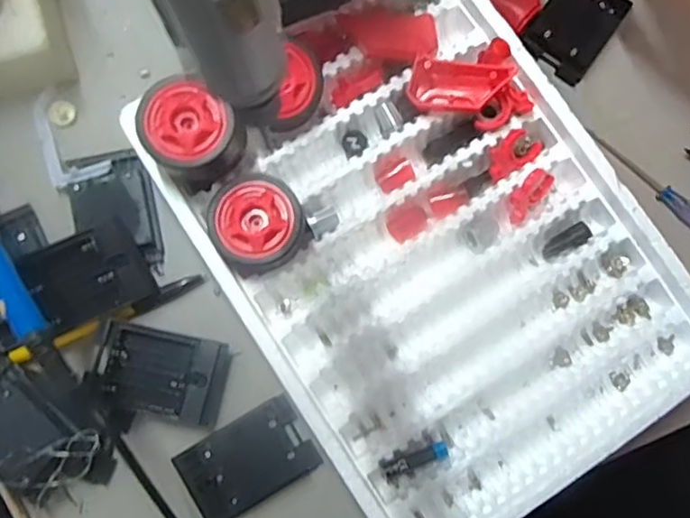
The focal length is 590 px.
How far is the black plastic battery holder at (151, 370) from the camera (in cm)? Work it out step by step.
Opposite edges: (87, 375), (228, 375)
Actual span ≈ 9.1 cm
Span in the image = 228 - 87 = 141 px
Depth = focal length · actual span / span in the image = 590 · 9.1 / 141 = 38.1 cm
